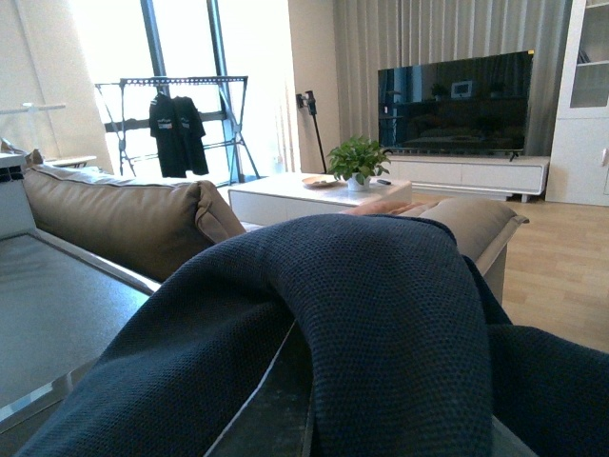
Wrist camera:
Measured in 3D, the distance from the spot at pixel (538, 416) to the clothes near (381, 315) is 0.052 metres.
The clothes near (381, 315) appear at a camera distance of 0.070 metres.
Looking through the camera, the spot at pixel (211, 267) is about 0.107 metres away.
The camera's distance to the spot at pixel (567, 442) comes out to 0.084 metres.
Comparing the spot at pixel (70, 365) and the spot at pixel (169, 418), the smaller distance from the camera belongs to the spot at pixel (169, 418).
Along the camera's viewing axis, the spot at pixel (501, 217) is 1.042 metres out.
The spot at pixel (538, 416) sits 0.088 metres from the camera.
